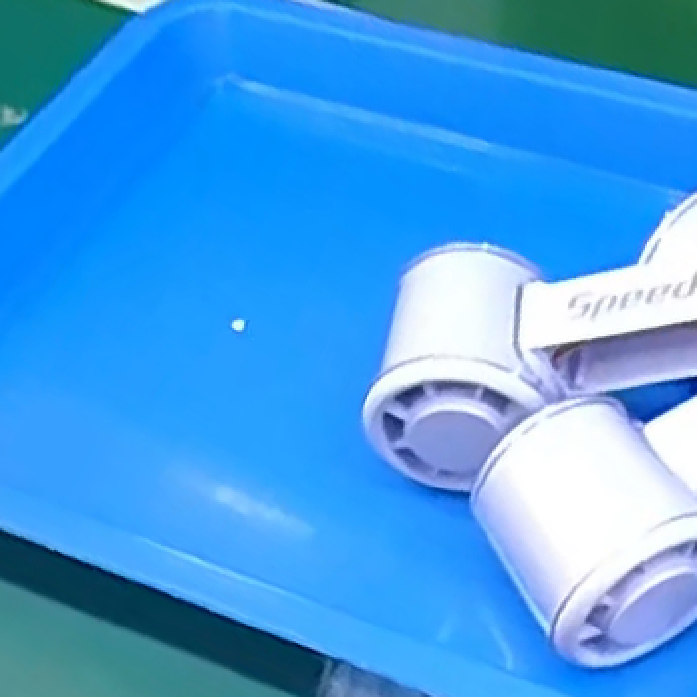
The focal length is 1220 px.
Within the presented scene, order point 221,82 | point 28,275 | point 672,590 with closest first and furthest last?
point 672,590, point 28,275, point 221,82

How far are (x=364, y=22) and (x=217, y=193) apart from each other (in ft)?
0.350

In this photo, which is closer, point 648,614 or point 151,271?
point 648,614

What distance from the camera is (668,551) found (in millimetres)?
309

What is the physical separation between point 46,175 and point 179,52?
81 mm

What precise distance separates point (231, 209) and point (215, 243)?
0.016 m

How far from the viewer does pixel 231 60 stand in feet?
1.794

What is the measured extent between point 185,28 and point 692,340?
271mm

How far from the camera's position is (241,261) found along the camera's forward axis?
56.1cm

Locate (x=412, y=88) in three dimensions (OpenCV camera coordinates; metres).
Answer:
(0.031, -0.120, 0.590)

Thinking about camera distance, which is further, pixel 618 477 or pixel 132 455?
pixel 132 455

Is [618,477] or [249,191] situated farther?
[249,191]

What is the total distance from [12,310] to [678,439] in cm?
26.4

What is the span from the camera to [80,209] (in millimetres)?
505

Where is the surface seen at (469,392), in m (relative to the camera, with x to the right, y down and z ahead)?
(0.036, 0.013, 0.359)

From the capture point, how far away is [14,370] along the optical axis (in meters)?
0.482

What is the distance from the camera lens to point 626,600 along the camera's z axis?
0.310 metres

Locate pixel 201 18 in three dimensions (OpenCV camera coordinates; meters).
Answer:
(-0.058, -0.134, 0.535)

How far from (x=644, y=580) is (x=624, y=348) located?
8.8cm

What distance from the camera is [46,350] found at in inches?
19.45

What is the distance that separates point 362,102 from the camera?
1.908ft

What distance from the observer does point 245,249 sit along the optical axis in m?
0.561

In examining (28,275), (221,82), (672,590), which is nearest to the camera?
(672,590)
